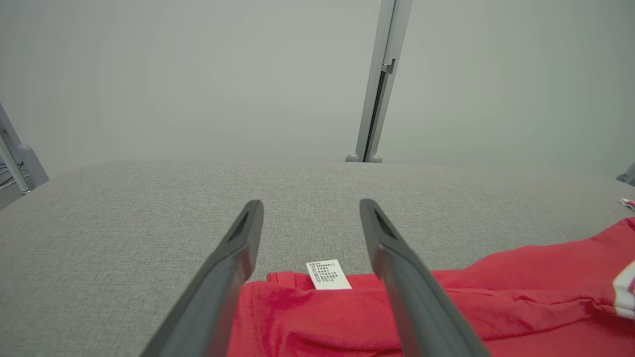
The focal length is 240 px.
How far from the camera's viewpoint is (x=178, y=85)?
617mm

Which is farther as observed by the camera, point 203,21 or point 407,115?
point 407,115

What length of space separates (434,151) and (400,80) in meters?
0.257

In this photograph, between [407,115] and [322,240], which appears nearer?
[322,240]

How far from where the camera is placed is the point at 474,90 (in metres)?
0.673

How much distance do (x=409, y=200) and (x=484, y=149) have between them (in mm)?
634

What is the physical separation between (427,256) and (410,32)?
1.947 ft

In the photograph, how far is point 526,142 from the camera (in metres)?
0.765

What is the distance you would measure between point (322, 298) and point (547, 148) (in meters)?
1.000

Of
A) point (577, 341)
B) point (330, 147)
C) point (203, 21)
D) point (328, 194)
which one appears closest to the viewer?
point (577, 341)

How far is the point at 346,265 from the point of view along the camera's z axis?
0.215m

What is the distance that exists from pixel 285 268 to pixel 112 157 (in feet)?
2.606

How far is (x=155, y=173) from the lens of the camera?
1.122 feet

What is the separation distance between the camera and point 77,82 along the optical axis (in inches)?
23.11

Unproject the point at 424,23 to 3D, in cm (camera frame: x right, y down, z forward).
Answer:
(25.6, -40.8, 58.4)

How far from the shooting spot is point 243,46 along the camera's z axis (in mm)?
585

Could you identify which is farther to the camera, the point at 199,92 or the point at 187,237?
the point at 199,92

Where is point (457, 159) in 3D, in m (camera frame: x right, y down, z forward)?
(0.444, -0.094, 0.785)

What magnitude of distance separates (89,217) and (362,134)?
64.4 cm

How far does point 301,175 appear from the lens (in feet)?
1.169

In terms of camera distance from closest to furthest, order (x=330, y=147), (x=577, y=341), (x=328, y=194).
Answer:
(x=577, y=341)
(x=328, y=194)
(x=330, y=147)

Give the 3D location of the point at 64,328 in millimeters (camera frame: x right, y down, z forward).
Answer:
(-177, 97, 152)

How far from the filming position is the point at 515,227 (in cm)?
28.2
